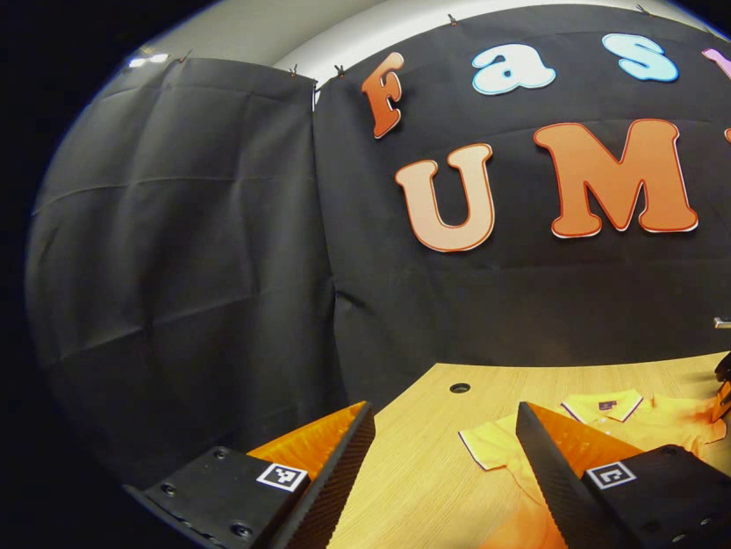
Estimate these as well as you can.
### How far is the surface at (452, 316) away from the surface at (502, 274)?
About 21.6 centimetres apart.

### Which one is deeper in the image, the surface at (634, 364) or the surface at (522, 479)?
The surface at (634, 364) is more distant.

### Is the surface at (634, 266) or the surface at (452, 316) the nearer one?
The surface at (634, 266), by the look of it.

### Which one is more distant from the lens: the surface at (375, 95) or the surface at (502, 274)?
Probably the surface at (375, 95).

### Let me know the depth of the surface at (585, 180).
That's 46.0 centimetres.

